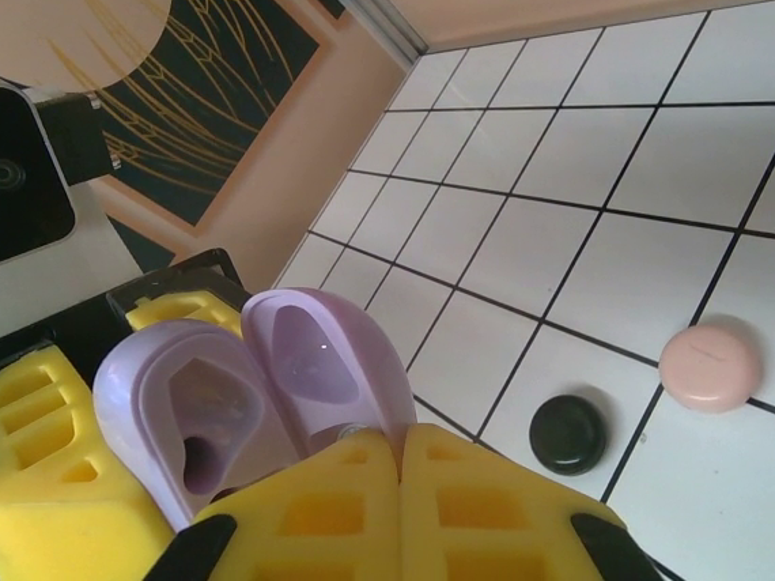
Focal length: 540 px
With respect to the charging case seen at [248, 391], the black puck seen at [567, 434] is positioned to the right in the frame.
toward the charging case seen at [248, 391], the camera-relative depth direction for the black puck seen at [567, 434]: closer
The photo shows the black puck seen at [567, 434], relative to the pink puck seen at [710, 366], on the left.
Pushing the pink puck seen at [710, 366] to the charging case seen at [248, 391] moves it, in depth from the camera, closer
